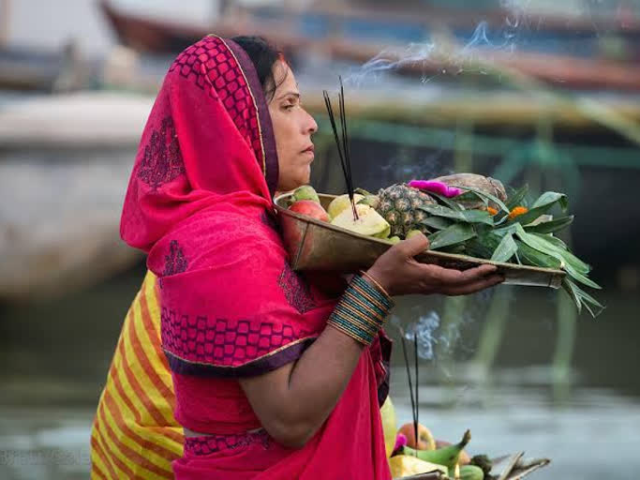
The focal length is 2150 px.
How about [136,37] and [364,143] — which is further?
[136,37]

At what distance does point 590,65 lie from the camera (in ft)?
71.8

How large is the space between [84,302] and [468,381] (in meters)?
6.07

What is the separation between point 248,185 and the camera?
4149 millimetres

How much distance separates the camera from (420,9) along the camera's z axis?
27.3 metres

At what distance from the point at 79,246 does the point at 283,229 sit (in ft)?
36.0

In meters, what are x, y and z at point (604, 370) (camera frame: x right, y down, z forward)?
(1.86, 0.85, 14.03)

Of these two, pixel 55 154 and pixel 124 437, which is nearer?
pixel 124 437

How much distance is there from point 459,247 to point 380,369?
0.65 metres

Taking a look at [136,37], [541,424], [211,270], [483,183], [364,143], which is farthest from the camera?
[136,37]

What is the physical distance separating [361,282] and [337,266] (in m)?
0.13

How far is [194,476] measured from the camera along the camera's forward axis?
418 cm

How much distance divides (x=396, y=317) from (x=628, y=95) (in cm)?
1429

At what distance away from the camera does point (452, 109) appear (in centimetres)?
1819

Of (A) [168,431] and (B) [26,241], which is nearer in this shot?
(A) [168,431]

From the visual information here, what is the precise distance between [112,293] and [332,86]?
2904 mm

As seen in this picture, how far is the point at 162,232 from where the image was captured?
4.12m

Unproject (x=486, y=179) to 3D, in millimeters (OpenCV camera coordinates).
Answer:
(363, -132, 4676)

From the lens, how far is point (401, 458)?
5398 mm

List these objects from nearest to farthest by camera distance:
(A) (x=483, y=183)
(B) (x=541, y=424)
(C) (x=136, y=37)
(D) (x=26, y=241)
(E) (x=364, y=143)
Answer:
(A) (x=483, y=183)
(B) (x=541, y=424)
(D) (x=26, y=241)
(E) (x=364, y=143)
(C) (x=136, y=37)

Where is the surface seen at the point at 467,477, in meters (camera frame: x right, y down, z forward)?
(0.39, 0.62, 5.64)

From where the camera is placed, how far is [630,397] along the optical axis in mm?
12577

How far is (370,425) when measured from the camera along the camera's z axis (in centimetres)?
429
